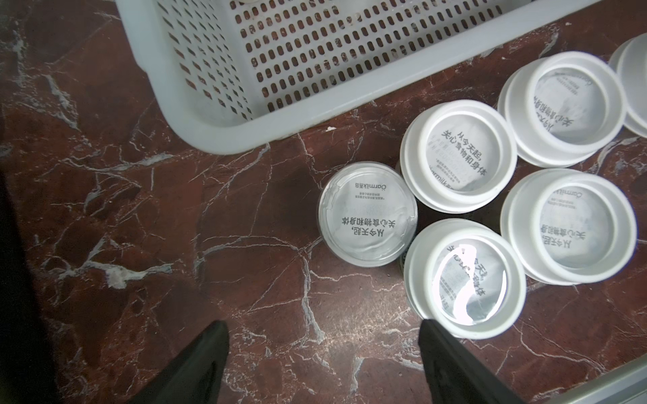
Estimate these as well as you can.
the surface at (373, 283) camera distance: 22 centimeters.
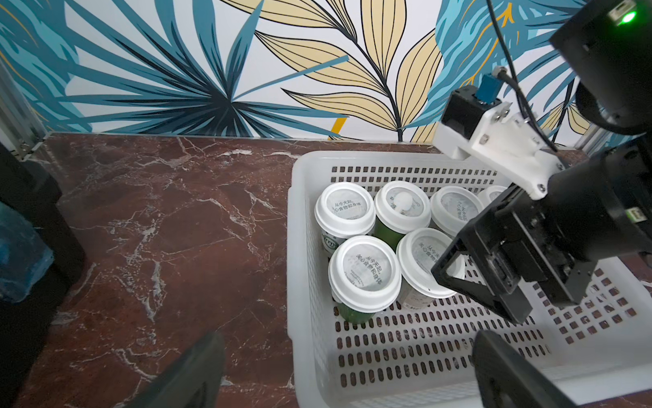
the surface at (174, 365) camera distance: 8 centimeters.
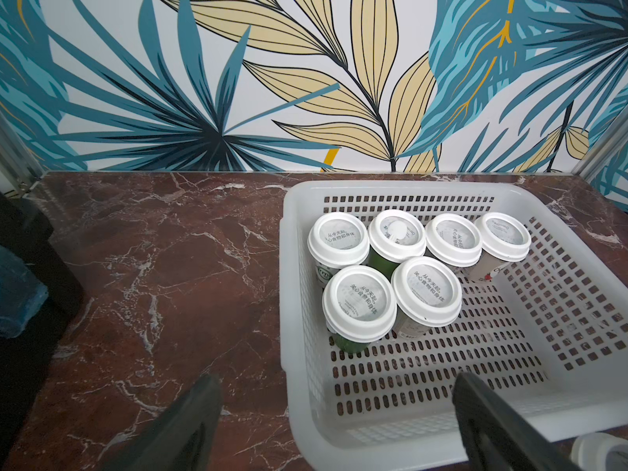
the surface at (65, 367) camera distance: 28 centimeters.
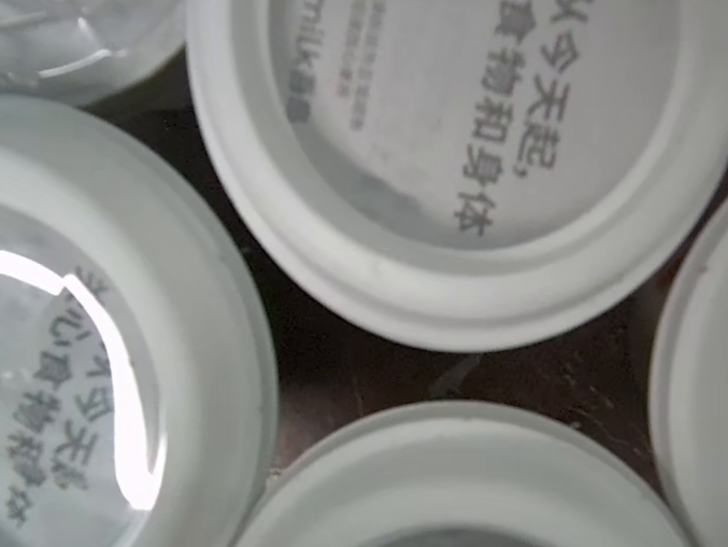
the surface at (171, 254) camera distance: 9 centimeters.
